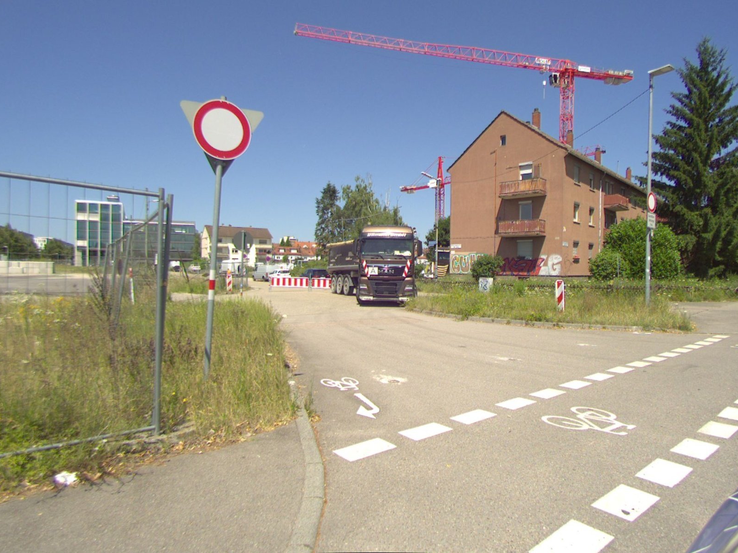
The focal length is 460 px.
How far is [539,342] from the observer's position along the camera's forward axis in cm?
985

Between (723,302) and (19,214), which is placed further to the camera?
(723,302)

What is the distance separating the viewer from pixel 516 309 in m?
13.6

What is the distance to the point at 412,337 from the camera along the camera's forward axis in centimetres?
1065

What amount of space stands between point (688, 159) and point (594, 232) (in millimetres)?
8760

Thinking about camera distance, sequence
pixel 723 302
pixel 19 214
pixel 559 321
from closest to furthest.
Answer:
pixel 19 214, pixel 559 321, pixel 723 302

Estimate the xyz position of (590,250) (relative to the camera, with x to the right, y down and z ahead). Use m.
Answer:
(17.55, -2.02, 35.97)

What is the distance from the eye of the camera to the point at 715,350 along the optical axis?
28.9 ft

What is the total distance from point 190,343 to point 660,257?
33.6 m

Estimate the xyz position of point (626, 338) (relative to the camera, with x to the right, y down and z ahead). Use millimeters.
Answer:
(5939, 1383, 10494)

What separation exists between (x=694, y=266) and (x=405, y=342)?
3353cm

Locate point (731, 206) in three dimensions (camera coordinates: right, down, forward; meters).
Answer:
(26.44, -4.89, 32.91)

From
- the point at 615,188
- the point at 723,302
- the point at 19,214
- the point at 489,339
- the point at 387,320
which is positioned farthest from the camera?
the point at 615,188

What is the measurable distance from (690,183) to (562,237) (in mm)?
11141

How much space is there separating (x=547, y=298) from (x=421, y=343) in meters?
6.84

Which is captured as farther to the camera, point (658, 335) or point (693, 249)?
point (693, 249)

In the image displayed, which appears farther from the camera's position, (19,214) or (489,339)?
(489,339)

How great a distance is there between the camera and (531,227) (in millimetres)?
31724

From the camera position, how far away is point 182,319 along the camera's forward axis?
24.9ft

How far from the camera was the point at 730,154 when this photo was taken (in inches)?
1320

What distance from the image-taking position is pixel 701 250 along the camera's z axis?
112 feet

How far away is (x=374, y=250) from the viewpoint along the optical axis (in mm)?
21267

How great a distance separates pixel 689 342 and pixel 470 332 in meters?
4.72
